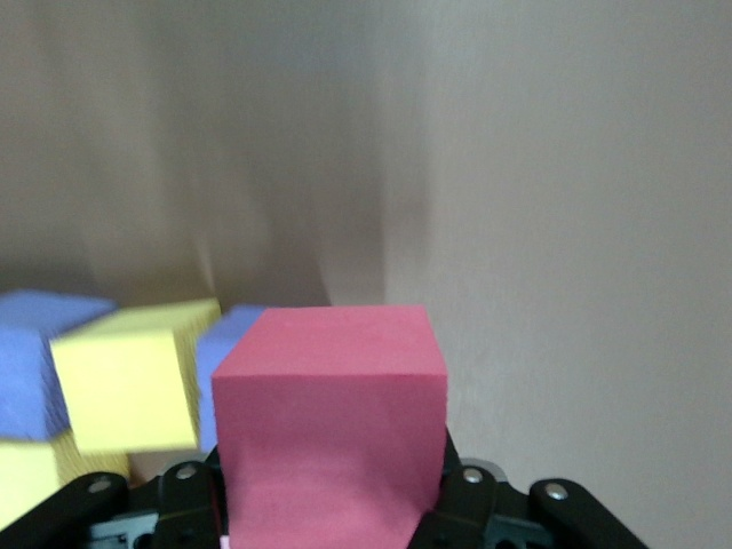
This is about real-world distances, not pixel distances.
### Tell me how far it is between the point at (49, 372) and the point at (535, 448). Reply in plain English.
The distance from the point at (49, 372) to the point at (535, 448) is 27.5 centimetres.

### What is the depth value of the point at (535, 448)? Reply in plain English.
In camera coordinates, the point at (535, 448) has a depth of 27.3 centimetres.

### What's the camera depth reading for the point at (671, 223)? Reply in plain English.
Looking through the camera, the point at (671, 223) is about 24.3 centimetres away.

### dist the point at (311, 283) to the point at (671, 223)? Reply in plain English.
The distance of the point at (311, 283) from the point at (671, 223) is about 20.4 centimetres.

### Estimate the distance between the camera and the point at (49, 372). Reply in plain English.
The estimated depth of the point at (49, 372) from the camera is 21.9 centimetres.

